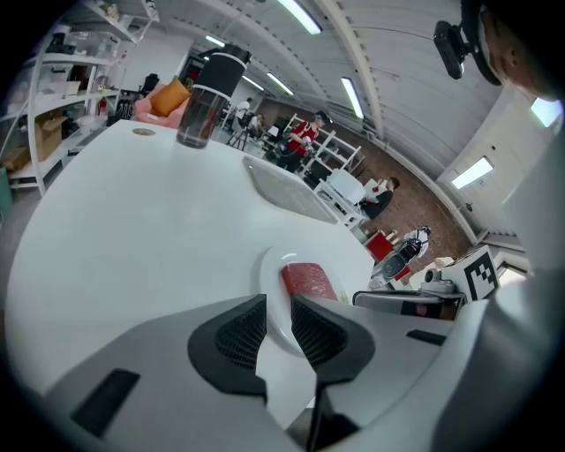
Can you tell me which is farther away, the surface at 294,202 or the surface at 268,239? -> surface at 294,202
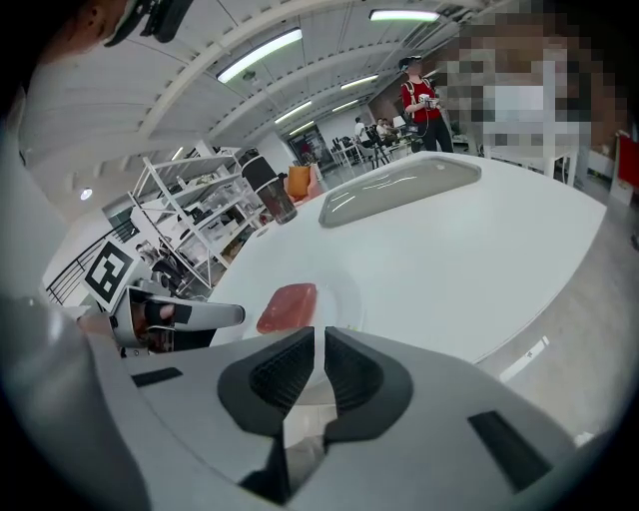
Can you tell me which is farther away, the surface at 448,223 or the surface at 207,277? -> surface at 207,277
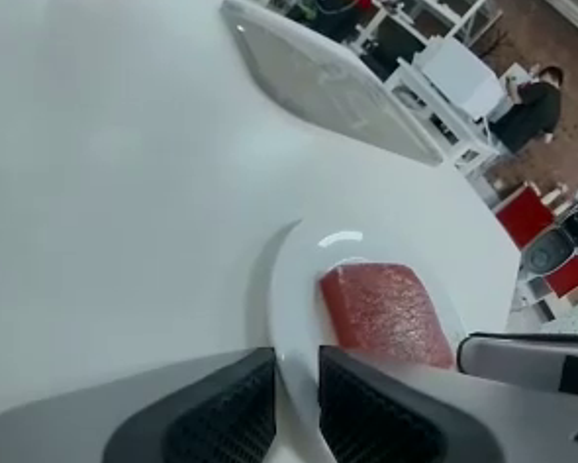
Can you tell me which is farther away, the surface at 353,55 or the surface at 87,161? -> surface at 353,55
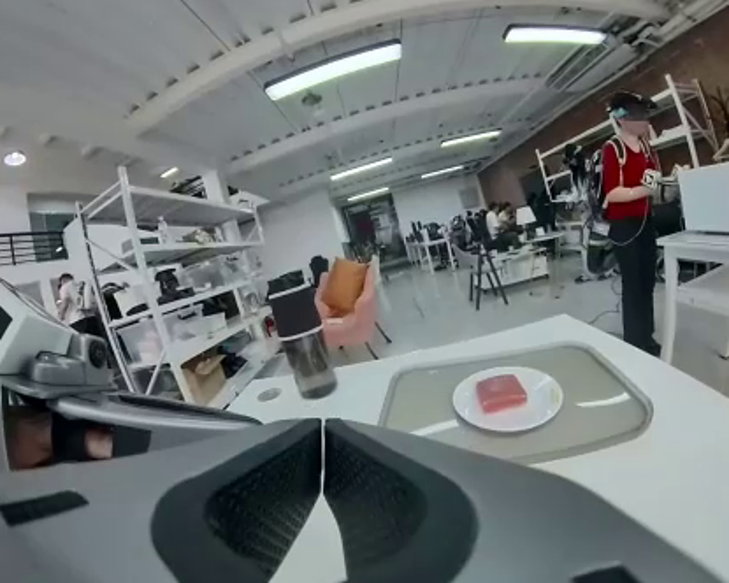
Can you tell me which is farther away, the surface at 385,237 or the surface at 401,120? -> surface at 385,237
